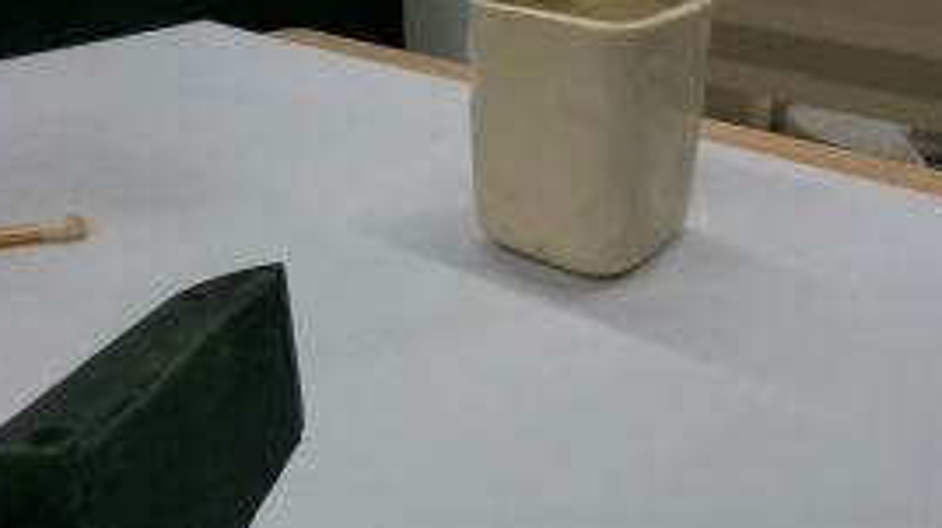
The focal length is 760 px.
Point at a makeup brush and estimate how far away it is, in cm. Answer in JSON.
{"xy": [68, 229], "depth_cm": 33.1}
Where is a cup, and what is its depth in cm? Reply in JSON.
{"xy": [586, 43], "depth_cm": 26.6}
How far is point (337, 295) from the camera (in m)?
0.30
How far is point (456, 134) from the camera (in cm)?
46.6
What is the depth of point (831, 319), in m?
0.30
